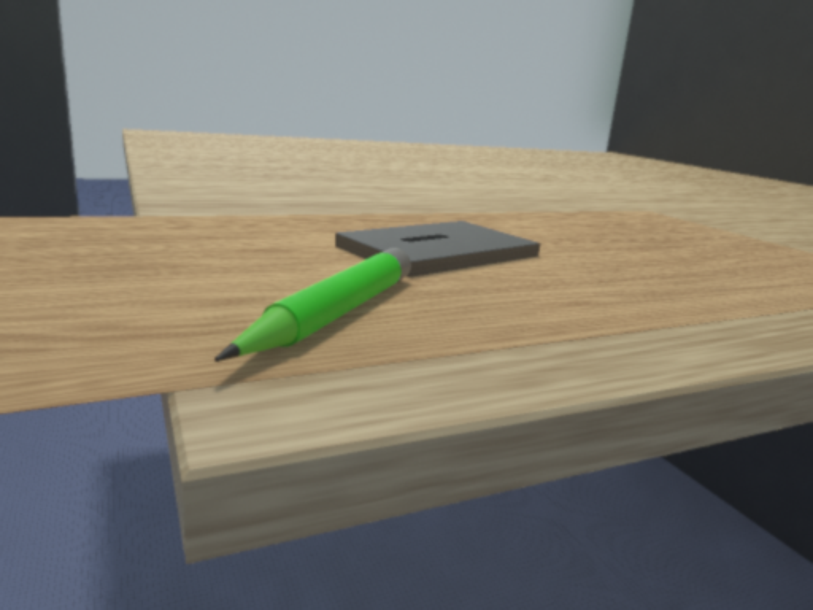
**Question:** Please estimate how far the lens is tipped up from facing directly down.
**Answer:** 71 degrees

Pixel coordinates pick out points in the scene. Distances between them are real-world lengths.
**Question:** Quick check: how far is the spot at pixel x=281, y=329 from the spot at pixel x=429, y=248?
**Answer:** 15.9 cm

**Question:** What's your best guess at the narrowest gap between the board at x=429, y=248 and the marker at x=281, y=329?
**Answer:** 0.7 cm

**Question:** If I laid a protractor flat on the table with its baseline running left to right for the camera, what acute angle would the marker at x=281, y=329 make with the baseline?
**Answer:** 67 degrees

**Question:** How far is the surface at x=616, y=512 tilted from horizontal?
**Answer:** 0 degrees

